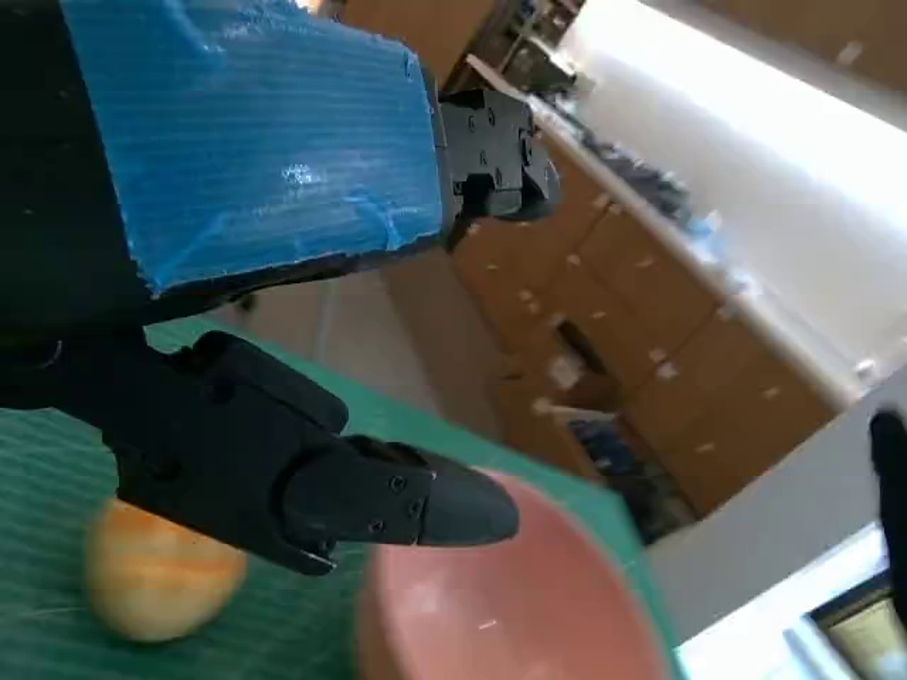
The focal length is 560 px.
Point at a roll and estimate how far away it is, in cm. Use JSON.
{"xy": [160, 571], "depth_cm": 26.5}
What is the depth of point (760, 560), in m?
0.895
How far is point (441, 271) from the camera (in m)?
2.840
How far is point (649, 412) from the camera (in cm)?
185.2
